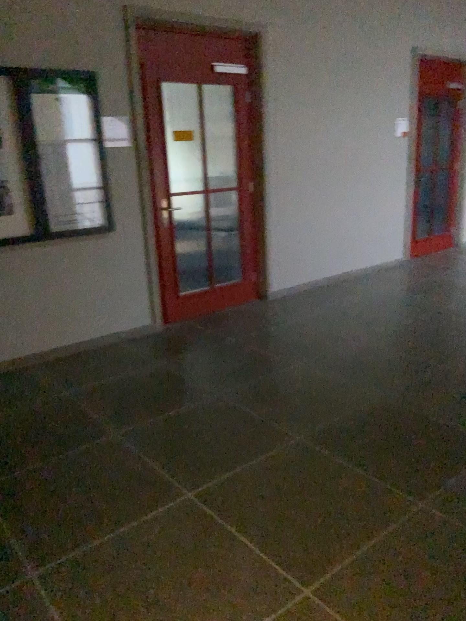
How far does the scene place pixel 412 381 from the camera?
10.6 feet

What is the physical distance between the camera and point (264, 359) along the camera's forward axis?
3684 mm

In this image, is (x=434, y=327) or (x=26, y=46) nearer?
(x=26, y=46)

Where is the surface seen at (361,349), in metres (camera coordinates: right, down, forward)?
(0.94, 0.33, 3.78)

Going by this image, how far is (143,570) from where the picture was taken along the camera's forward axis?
184cm

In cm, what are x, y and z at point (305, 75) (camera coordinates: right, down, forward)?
(68, -210, 476)

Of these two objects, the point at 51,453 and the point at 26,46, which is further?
the point at 26,46

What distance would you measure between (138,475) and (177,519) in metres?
0.37

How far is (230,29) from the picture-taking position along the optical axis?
439 centimetres

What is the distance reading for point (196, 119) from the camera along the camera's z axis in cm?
443

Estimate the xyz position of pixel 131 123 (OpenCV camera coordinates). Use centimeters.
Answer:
(-77, -137, 395)

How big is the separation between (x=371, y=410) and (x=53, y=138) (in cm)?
277

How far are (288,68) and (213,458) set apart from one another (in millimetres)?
3635

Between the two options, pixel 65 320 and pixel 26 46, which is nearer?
pixel 26 46

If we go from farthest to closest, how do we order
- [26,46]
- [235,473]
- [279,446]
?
[26,46]
[279,446]
[235,473]

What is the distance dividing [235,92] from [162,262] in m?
1.69

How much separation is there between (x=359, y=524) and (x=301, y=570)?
1.11 feet

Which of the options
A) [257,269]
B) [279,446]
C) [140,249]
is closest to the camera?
[279,446]

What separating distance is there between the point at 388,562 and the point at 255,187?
3731mm

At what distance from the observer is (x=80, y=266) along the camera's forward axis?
3.94 meters

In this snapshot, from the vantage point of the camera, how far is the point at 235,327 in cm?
435

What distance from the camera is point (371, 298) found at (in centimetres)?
497

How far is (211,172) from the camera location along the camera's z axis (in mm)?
4660
